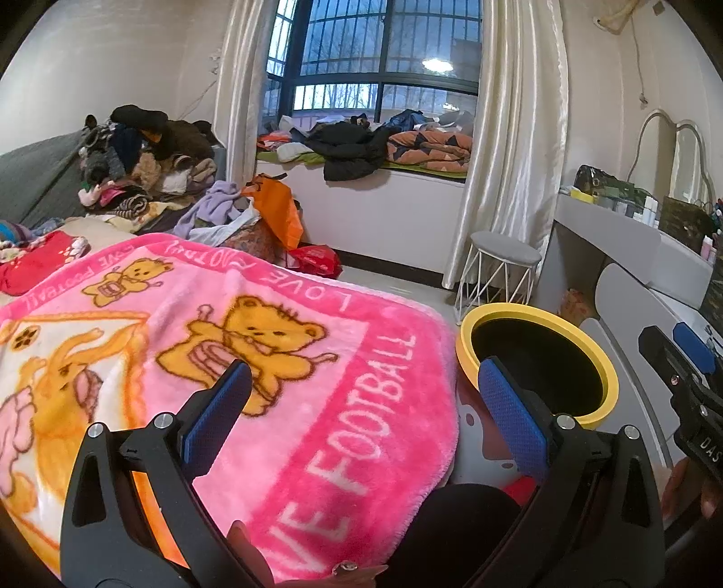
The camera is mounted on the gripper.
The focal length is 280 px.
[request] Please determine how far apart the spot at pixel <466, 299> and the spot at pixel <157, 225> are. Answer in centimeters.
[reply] 179.6 centimeters
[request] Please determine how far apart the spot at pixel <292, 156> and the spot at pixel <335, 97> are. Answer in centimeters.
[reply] 98.3 centimeters
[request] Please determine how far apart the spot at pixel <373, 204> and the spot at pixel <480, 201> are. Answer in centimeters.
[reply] 62.7 centimeters
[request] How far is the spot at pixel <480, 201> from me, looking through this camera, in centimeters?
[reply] 123.5 centimeters
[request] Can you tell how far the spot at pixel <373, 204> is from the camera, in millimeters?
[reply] 1583 millimeters
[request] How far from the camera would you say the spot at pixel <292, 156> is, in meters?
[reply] 1.601 meters
